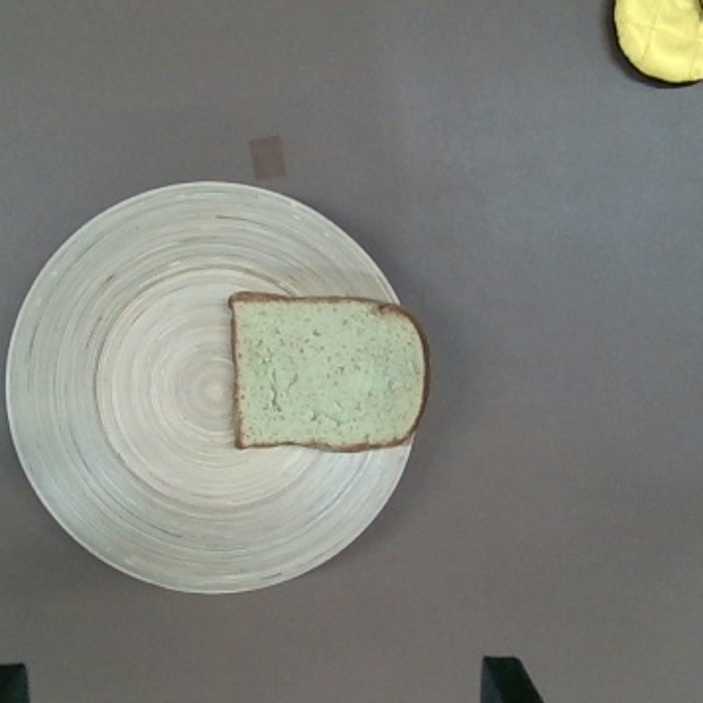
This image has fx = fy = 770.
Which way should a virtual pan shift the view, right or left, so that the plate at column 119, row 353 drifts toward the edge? right
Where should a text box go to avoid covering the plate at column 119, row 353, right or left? right
